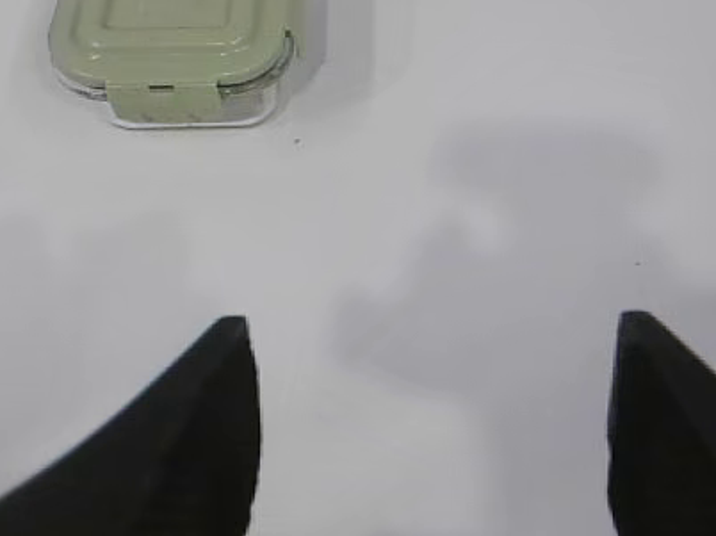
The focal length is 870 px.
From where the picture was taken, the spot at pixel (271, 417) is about 35.8 centimeters away.
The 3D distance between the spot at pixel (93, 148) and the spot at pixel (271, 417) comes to 16.4 centimeters.
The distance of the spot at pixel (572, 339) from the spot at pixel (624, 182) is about 8.6 centimeters.
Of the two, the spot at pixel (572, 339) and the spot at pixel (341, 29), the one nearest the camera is the spot at pixel (572, 339).
